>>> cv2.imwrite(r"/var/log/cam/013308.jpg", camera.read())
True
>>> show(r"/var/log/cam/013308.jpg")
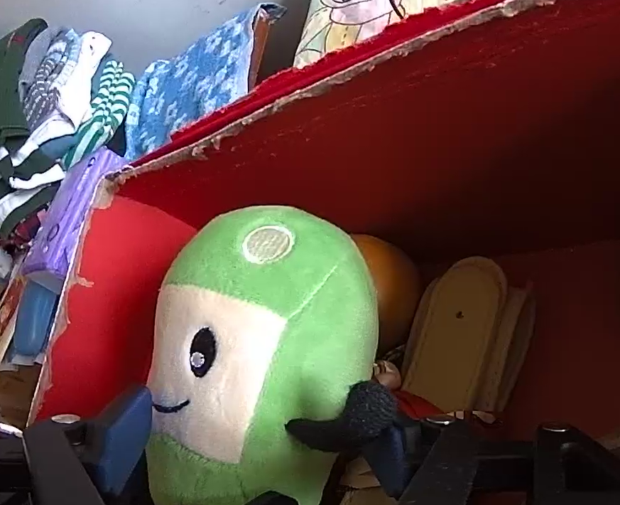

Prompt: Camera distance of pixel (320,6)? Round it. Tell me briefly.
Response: That's 0.42 m.

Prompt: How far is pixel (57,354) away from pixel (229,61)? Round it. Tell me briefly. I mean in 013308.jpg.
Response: Straight line: 0.40 m.

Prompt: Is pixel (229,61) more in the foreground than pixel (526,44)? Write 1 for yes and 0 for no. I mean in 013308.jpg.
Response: 0

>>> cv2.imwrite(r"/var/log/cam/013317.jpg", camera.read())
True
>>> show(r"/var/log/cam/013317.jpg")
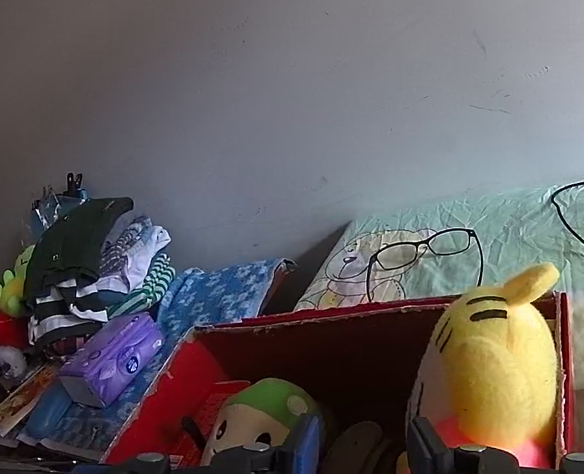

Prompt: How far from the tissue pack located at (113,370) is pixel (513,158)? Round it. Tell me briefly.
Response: Close to 0.63 m.

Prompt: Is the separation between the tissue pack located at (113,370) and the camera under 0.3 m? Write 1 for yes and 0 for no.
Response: 0

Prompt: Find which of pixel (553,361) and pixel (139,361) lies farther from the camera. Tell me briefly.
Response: My answer is pixel (139,361).

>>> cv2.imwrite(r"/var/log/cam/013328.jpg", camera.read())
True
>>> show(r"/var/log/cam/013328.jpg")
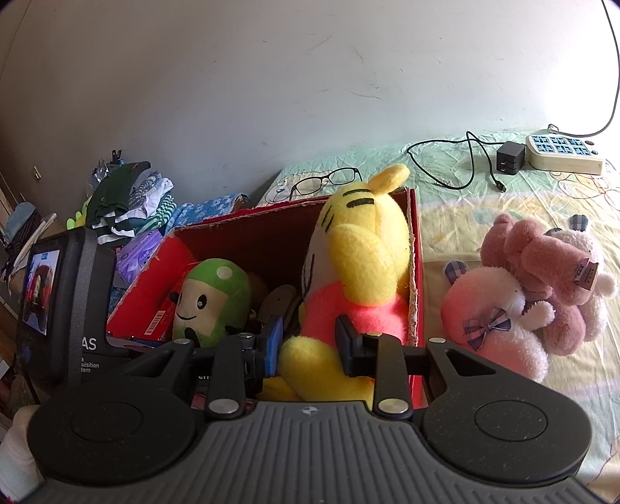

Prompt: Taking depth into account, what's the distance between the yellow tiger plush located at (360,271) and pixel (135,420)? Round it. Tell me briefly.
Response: ~0.12 m

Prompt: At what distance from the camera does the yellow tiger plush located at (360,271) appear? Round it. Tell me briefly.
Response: Approximately 0.14 m.

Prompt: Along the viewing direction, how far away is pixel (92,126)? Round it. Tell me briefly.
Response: Roughly 0.75 m from the viewpoint.

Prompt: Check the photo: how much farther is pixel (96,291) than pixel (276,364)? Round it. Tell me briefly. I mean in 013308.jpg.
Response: Just about 0.08 m.

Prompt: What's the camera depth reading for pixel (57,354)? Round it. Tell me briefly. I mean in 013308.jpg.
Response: Close to 0.20 m.

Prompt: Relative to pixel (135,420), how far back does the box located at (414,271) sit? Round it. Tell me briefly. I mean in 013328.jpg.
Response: It's 0.12 m farther away.

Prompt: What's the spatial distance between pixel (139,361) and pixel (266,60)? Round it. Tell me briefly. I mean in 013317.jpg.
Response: Roughly 0.48 m in a straight line.

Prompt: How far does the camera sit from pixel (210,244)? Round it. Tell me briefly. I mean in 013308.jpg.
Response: Around 0.15 m.

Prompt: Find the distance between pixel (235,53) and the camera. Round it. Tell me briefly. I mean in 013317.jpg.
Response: 0.72 m from the camera.

